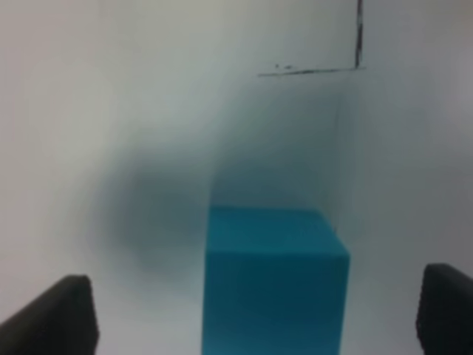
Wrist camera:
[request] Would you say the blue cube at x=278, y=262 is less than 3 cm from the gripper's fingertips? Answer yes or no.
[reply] Yes.
